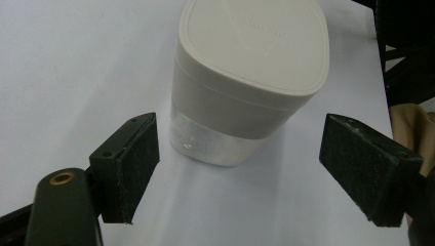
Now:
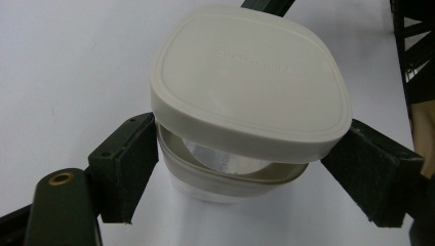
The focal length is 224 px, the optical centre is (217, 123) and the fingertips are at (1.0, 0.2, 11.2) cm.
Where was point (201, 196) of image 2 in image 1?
[198, 155]
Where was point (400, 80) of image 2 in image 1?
[382, 81]
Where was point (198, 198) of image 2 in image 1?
[194, 158]
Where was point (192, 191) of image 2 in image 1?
[189, 149]
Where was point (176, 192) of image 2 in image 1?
[173, 149]
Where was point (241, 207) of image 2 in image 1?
[234, 170]
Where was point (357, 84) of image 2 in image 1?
[343, 81]
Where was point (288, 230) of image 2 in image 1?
[277, 195]
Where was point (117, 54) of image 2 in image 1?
[122, 26]
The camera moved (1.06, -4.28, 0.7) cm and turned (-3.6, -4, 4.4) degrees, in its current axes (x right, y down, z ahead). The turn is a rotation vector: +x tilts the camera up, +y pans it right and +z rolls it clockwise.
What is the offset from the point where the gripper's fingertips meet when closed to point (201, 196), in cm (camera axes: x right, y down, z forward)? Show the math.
Match in image 1: (198, 155)
Lens distortion: small
With the camera's turn undone = (198, 155) rotated by (3.6, 4, -4.4) degrees = (216, 141)
Shift in y = 141 - 196 = -55 px
Pixels from centre = 141 - 123 = 18 px
Depth = (focal length * move down - pixels from centre * move ahead) / shift = (224 * (-4.28) - 18 * 0.7) / (-55) = (-958.72 - 12.6) / (-55) = -971.32 / (-55) = 17.7 cm
Right of the camera = (x - centre x) * depth / focal length = (201 - 217) * 17.7 / 224 = -1.3 cm
Down from the camera = (y - centre y) * depth / focal length = (196 - 123) * 17.7 / 224 = 5.8 cm
Offset = (right, down, depth) - fingertips = (-1.3, 5.8, 17.7) - (1.0, 0.2, 11.2) = (-2.3, 5.6, 6.5) cm
Between the fingers? no
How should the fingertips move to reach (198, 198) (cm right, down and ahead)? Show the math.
Match in image 1: (194, 158)
Lens distortion: small
With the camera's turn undone = (194, 158) rotated by (3.6, 4, -4.4) degrees = (212, 145)
Shift in y = 145 - 198 = -53 px
Pixels from centre = 145 - 123 = 22 px
Depth = (focal length * move down - pixels from centre * move ahead) / shift = (224 * (-4.28) - 22 * 0.7) / (-53) = (-958.72 - 15.4) / (-53) = -974.12 / (-53) = 18.4 cm
Right of the camera = (x - centre x) * depth / focal length = (198 - 217) * 18.4 / 224 = -1.6 cm
Down from the camera = (y - centre y) * depth / focal length = (198 - 123) * 18.4 / 224 = 6.2 cm
Offset = (right, down, depth) - fingertips = (-1.6, 6.2, 18.4) - (1.0, 0.2, 11.2) = (-2.6, 6.0, 7.2) cm
Between the fingers? no
